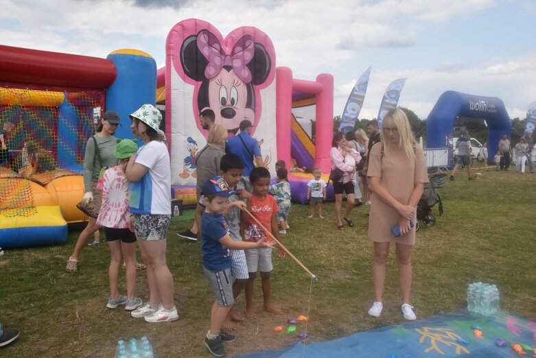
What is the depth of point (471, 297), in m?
3.619
